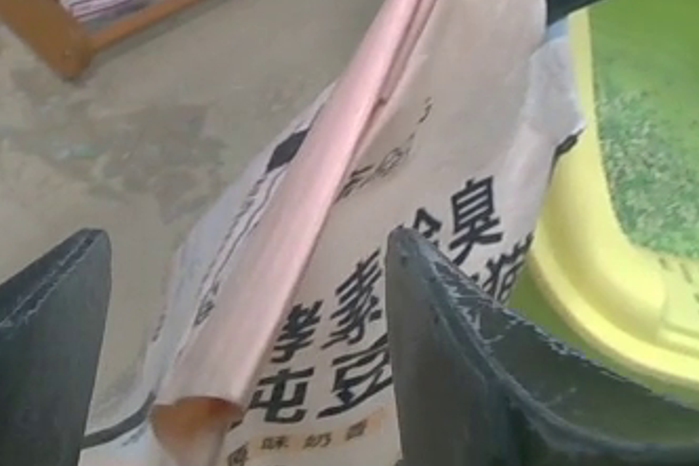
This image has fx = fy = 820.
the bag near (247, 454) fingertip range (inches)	3.8
